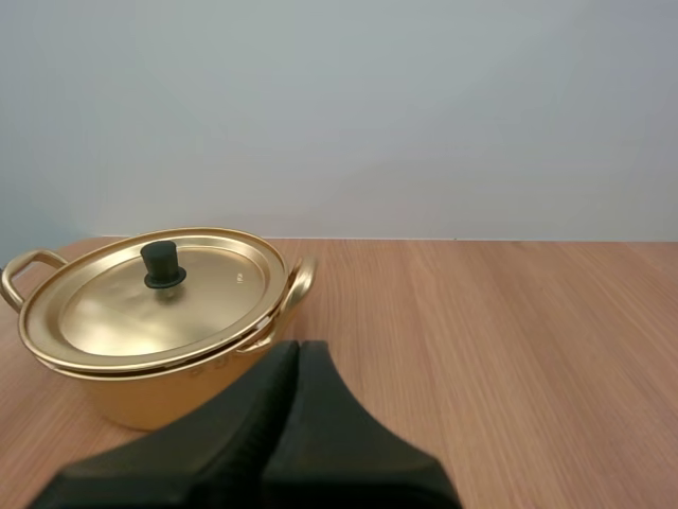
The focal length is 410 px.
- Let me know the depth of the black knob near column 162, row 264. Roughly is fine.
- Seen from the camera, the black knob near column 162, row 264 lies at a depth of 27 cm.
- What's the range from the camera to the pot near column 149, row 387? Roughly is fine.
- From where the picture was taken, the pot near column 149, row 387 is about 23 cm away.
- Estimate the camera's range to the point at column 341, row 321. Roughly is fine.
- The distance from the camera to the point at column 341, row 321 is 36 cm.
